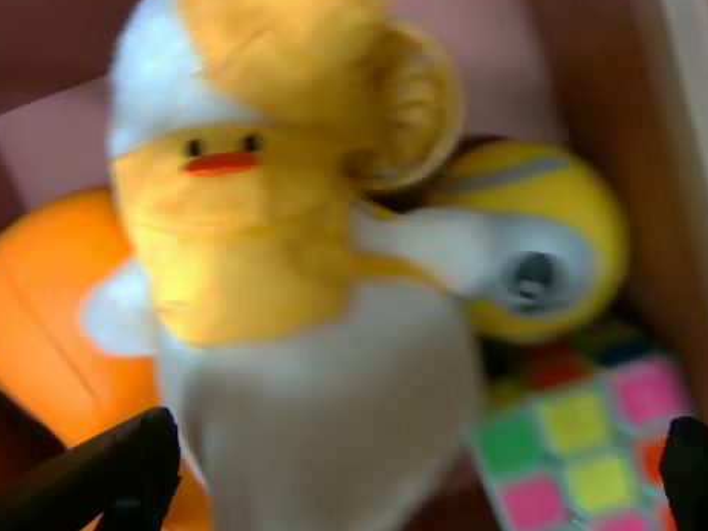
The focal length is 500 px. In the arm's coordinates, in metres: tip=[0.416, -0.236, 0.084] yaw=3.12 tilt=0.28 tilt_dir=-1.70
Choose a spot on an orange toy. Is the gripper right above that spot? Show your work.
Orange toy: at (38, 319)
Going straight down, the gripper lands at: (418, 411)
Error right in the picture ≈ -0.094 m
Error up in the picture ≈ 0.013 m
Picture right, in the arm's axes = (cos(yaw), sin(yaw)) = (cos(3.12), sin(3.12)) = (-1.000, 0.022)
Picture up, in the arm's axes = (-sin(yaw), cos(yaw)) = (-0.022, -1.000)
Move = error right × picture right + error up × picture up = -0.094 × (-1.000, 0.022) + 0.013 × (-0.022, -1.000) = (0.094, -0.015) m
Goal = tip + move = (0.416, -0.236) + (0.094, -0.015) = (0.510, -0.251) m
Length of the move = √(0.094² + (-0.015)²) = 0.095 m
Lined up (within 0.02 m)? 0.095 ≥ 0.02, so no
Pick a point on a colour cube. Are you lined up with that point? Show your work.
Colour cube: at (591, 439)
Going straight down, the gripper lands at: (418, 411)
Error right in the picture ≈ 0.045 m
Error up in the picture ≈ -0.018 m
Picture right, in the arm's axes = (cos(yaw), sin(yaw)) = (cos(3.12), sin(3.12)) = (-1.000, 0.022)
Picture up, in the arm's axes = (-sin(yaw), cos(yaw)) = (-0.022, -1.000)
Move = error right × picture right + error up × picture up = 0.045 × (-1.000, 0.022) + (-0.018) × (-0.022, -1.000) = (-0.045, 0.019) m
Goal = tip + move = (0.416, -0.236) + (-0.045, 0.019) = (0.371, -0.217) m
Length of the move = √((-0.045)² + 0.019²) = 0.049 m
Lined up (within 0.02 m)? 0.049 ≥ 0.02, so no
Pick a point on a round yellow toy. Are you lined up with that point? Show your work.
Round yellow toy: at (560, 225)
Going straight down, the gripper lands at: (418, 411)
Error right in the picture ≈ 0.035 m
Error up in the picture ≈ 0.037 m
Picture right, in the arm's axes = (cos(yaw), sin(yaw)) = (cos(3.12), sin(3.12)) = (-1.000, 0.022)
Picture up, in the arm's axes = (-sin(yaw), cos(yaw)) = (-0.022, -1.000)
Move = error right × picture right + error up × picture up = 0.035 × (-1.000, 0.022) + 0.037 × (-0.022, -1.000) = (-0.036, -0.036) m
Goal = tip + move = (0.416, -0.236) + (-0.036, -0.036) = (0.380, -0.272) m
Length of the move = √((-0.036)² + (-0.036)²) = 0.051 m
Lined up (within 0.02 m)? 0.051 ≥ 0.02, so no
